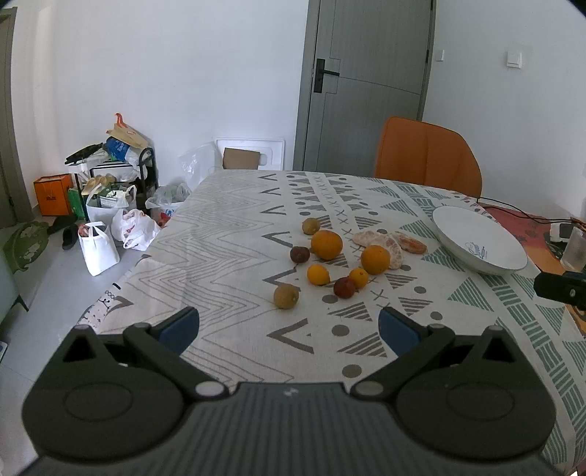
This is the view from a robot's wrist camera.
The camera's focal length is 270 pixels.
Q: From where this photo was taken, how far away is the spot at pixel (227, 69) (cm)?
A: 145.7 cm.
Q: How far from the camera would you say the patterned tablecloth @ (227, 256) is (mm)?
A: 353 mm.
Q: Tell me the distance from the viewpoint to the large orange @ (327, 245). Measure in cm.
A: 35.5 cm.
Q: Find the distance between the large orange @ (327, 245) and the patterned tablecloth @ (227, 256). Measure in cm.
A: 13.2 cm.
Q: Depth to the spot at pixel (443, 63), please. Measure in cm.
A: 129.0 cm.
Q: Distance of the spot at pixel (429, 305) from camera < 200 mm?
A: No.
